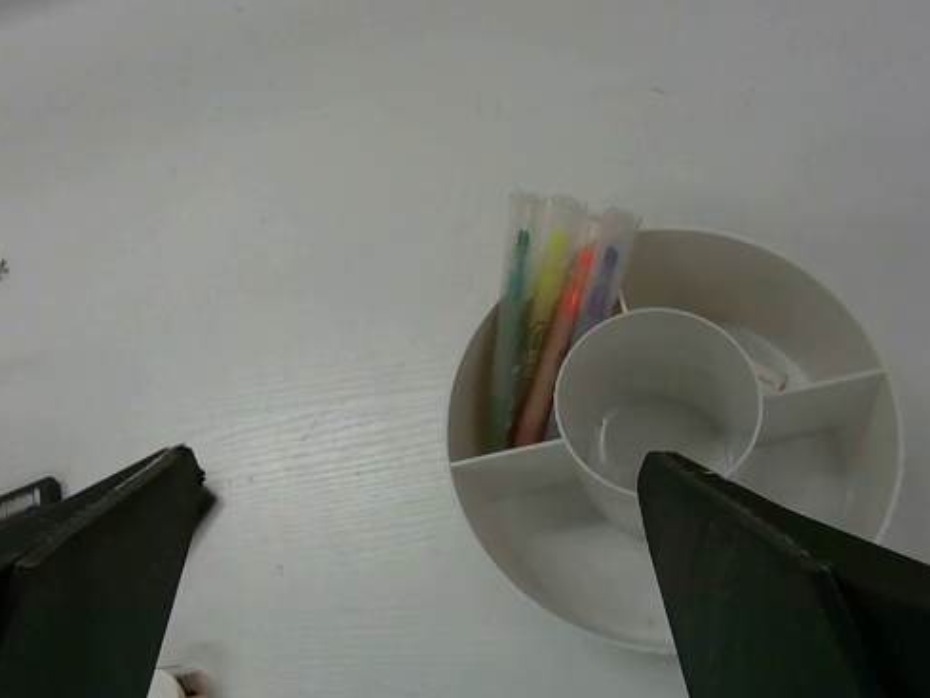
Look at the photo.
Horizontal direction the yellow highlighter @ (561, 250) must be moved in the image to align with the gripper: left.
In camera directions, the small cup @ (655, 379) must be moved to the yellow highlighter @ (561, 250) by 4.3cm to the left, 4.6cm up and 3.2cm back.
